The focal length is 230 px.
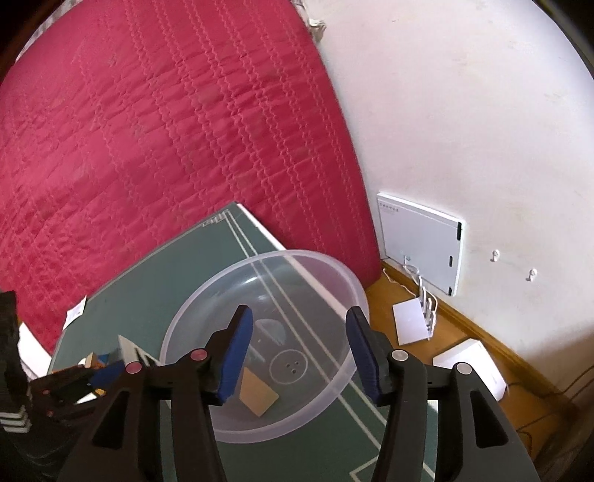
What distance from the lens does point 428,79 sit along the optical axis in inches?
15.36

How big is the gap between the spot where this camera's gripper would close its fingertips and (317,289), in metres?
0.14

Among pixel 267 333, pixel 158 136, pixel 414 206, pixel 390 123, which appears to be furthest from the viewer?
pixel 414 206

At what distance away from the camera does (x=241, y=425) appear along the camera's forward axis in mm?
152

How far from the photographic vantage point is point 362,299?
0.614 feet

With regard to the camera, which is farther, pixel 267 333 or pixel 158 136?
pixel 158 136

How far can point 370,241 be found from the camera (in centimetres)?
102.8

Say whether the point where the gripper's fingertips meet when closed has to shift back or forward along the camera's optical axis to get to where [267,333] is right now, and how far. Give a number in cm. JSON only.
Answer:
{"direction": "forward", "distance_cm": 10.2}

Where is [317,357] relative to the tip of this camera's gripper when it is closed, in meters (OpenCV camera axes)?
(0.017, 0.059, 0.061)

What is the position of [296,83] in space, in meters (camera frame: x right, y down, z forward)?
(-0.004, -0.579, 0.637)

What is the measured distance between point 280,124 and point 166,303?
0.63 m

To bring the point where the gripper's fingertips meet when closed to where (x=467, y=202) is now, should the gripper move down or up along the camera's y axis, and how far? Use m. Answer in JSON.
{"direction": "up", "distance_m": 0.176}

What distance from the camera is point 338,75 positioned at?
0.65 metres

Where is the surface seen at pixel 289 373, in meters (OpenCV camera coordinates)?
(-0.007, 0.109, 0.184)

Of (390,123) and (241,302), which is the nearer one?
(241,302)

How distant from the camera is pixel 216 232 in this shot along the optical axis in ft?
1.72

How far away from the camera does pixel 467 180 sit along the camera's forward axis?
0.47m

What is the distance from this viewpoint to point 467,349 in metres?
0.64

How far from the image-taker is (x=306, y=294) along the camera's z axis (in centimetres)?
26.2

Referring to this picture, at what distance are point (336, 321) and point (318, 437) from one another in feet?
0.38

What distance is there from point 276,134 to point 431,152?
1.613 feet

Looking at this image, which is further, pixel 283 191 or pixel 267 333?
pixel 283 191

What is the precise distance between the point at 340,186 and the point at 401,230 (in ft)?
0.98

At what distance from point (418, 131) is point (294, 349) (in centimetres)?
66.1

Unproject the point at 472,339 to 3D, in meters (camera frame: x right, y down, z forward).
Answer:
(0.681, 0.346, 0.654)

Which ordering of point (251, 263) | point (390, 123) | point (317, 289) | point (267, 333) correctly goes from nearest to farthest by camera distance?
point (267, 333)
point (317, 289)
point (251, 263)
point (390, 123)

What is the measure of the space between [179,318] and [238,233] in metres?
0.26
